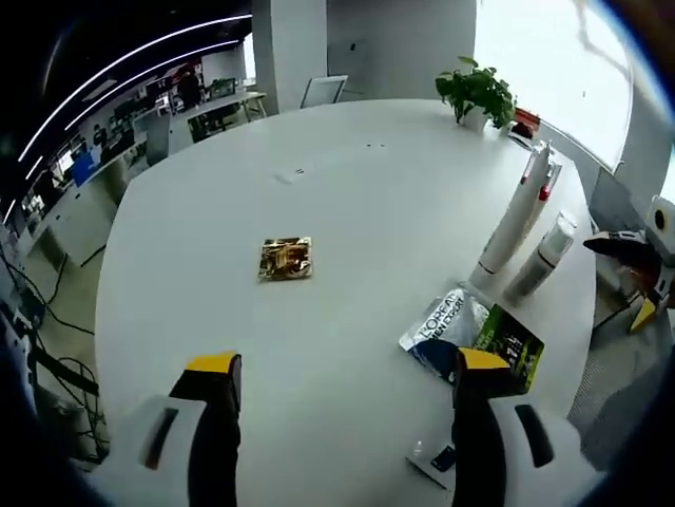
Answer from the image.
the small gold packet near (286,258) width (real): 7 cm
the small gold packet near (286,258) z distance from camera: 27 cm
